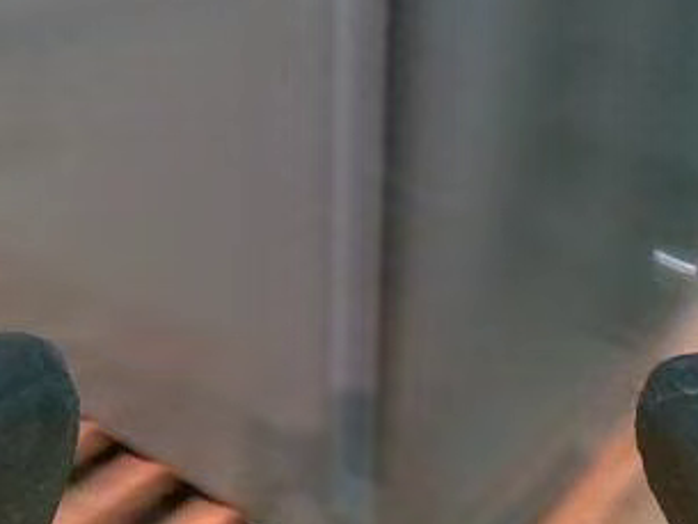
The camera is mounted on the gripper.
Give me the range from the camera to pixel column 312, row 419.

32.7 centimeters

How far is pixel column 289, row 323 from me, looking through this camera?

31.3 centimeters

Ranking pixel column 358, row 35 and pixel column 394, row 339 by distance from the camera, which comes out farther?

pixel column 394, row 339

